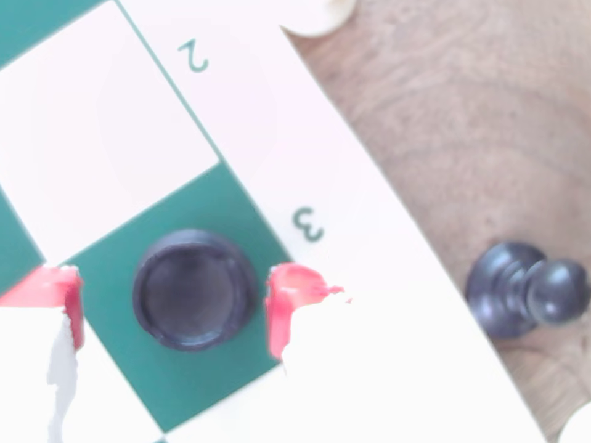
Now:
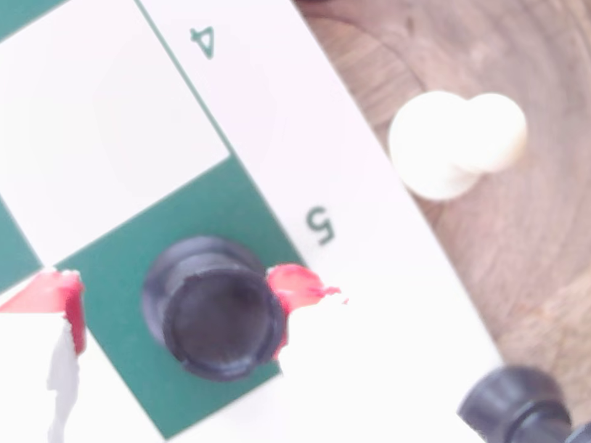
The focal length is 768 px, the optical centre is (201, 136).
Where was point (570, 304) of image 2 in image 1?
out of view
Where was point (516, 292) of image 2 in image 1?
out of view
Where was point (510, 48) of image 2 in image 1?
out of view
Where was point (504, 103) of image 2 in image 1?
out of view
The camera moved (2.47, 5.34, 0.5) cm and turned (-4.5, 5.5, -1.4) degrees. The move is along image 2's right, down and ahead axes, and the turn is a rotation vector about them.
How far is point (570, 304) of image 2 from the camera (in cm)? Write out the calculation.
Same point in image 1: out of view, so can't triangulate
Depth by eye ≈ 13.1 cm
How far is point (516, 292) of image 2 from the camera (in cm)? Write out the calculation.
Same point in image 1: out of view, so can't triangulate
Depth by eye ≈ 13.0 cm
